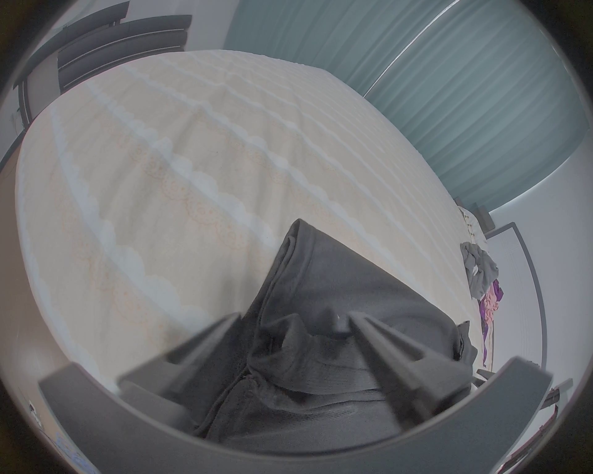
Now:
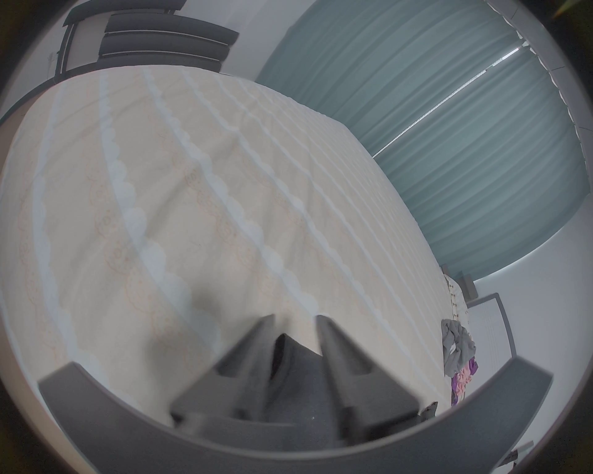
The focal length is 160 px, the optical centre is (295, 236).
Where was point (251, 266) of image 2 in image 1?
[261, 164]
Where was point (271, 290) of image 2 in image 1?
[282, 180]
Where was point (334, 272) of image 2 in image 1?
[336, 174]
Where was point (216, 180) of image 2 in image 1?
[218, 115]
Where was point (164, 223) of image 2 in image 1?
[185, 144]
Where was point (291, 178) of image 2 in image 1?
[281, 110]
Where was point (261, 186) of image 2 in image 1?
[256, 115]
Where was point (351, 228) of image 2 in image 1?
[347, 145]
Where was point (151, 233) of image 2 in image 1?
[176, 151]
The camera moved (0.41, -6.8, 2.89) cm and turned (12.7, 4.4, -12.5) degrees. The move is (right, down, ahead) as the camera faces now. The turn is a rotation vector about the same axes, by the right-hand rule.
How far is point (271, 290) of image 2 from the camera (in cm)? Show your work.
Match in image 1: (282, 180)
Lens distortion: small
Without the rotation = (282, 180) rotated by (-12.7, -4.4, 12.5) degrees = (279, 214)
Disparity in y = 214 - 290 = -76 px
Pixels from centre = 214 - 236 = -22 px
Depth = (focal length * move down - pixels from centre * move ahead) / disparity = (160 * (-6.8) - (-22) * 2.89) / (-76) = (-1088 - (-63.58)) / (-76) = -1024.42 / (-76) = 13.5 cm
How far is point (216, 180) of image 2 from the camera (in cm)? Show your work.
Match in image 1: (218, 115)
Lens distortion: too large to triangulate
Depth ≈ 14.0 cm
